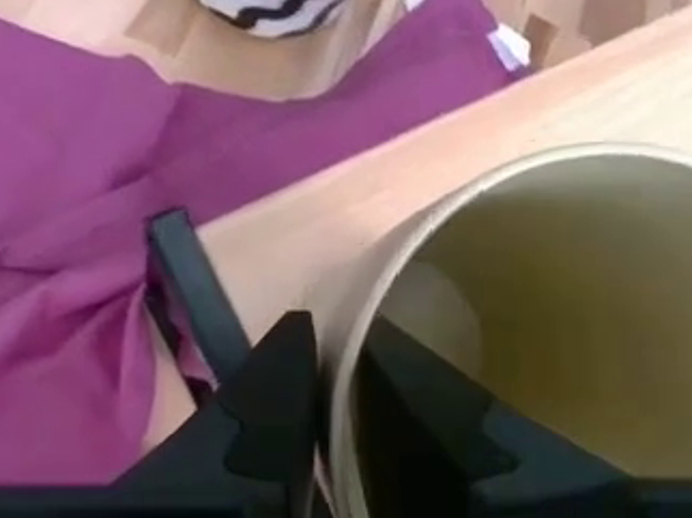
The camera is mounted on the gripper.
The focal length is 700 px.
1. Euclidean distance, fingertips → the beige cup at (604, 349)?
It's 7.2 centimetres.
